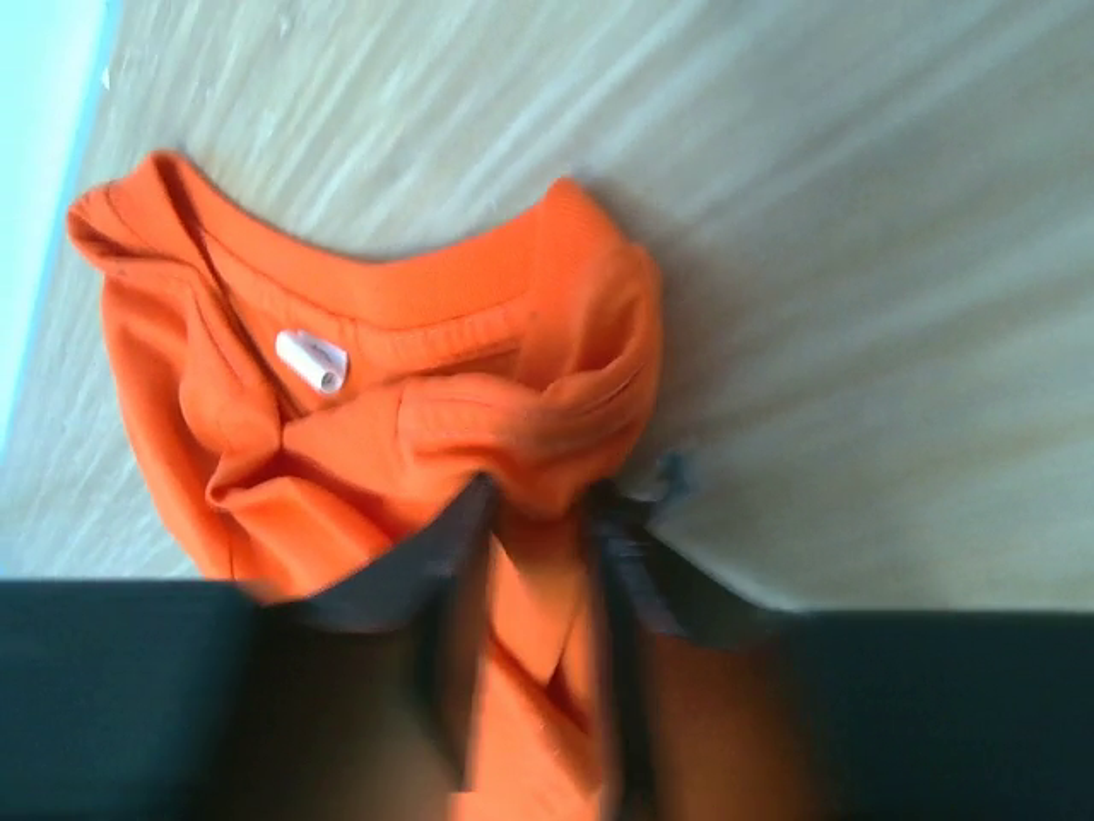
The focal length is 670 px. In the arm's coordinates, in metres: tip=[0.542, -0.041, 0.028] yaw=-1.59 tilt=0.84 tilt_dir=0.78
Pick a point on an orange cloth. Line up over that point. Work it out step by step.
Orange cloth: pixel (503, 349)
Going straight down, the gripper lands at: (537, 490)
Offset right in the picture: about -0.013 m
Offset up in the picture: about 0.030 m
Picture right, in the arm's axes = (cos(yaw), sin(yaw)) = (cos(-1.59), sin(-1.59)) = (-0.019, -1.000)
Picture up, in the arm's axes = (-sin(yaw), cos(yaw)) = (1.000, -0.019)
Move = offset right * picture right + offset up * picture up = -0.013 * (-0.019, -1.000) + 0.030 * (1.000, -0.019) = (0.030, 0.012) m
Target = tip + move = (0.542, -0.041) + (0.030, 0.012) = (0.572, -0.029) m
Length of the move = sqrt(0.030^2 + 0.012^2) = 0.032 m
Lined up before moving (within 0.02 m)? 0.032 >= 0.02, so no
